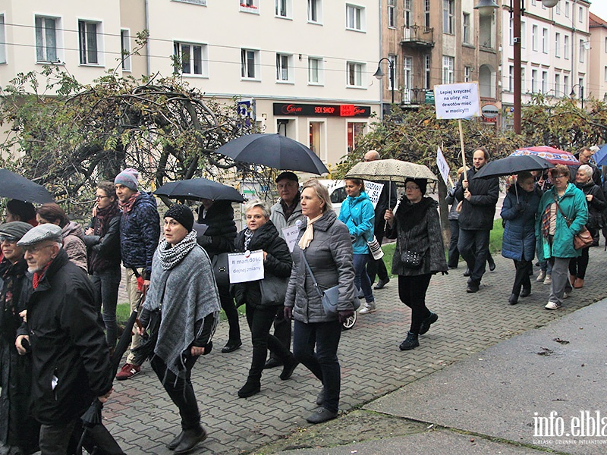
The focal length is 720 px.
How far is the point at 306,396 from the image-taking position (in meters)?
5.97

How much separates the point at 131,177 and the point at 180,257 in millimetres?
2090

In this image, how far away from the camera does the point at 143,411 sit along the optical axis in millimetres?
5691

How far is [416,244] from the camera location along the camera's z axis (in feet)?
23.5

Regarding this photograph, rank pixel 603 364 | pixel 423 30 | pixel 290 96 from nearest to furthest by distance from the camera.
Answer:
pixel 603 364, pixel 290 96, pixel 423 30

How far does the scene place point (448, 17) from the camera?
157ft

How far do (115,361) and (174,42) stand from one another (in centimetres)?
2798

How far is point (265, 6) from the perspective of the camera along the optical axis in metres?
34.5

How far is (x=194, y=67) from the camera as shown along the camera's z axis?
31.9 meters

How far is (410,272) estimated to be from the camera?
716 cm

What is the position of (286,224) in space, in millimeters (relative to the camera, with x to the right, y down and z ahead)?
(-159, -32, 6678)

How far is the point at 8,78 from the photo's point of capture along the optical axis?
82.6 feet

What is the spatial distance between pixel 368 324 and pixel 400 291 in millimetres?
1110

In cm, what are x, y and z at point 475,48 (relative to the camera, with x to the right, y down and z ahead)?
(1214, -1262, 5039)

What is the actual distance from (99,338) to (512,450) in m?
2.71

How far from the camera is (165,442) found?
508cm

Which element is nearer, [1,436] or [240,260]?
[1,436]

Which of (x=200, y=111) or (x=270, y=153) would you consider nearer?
(x=270, y=153)

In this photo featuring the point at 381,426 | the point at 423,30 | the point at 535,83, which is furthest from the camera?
the point at 535,83

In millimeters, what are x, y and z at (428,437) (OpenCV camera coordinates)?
(863, 1450, 4936)

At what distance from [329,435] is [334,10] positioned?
35774 millimetres

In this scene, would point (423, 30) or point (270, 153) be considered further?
point (423, 30)

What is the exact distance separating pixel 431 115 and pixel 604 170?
4471 millimetres
